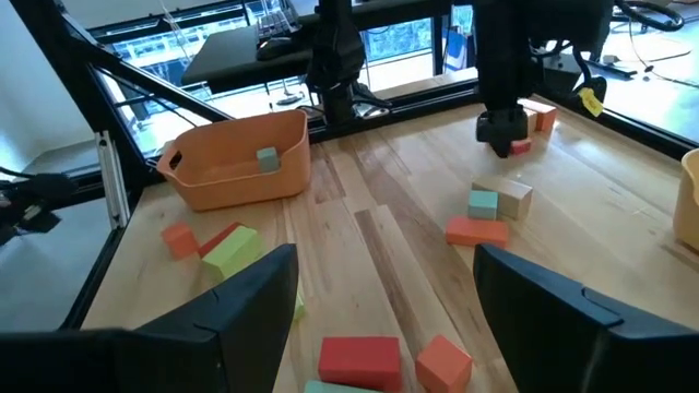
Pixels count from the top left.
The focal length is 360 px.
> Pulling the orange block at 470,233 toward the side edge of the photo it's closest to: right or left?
Right
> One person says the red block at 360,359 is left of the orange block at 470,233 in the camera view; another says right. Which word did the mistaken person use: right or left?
Right
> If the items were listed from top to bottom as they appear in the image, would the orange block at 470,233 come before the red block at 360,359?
Yes
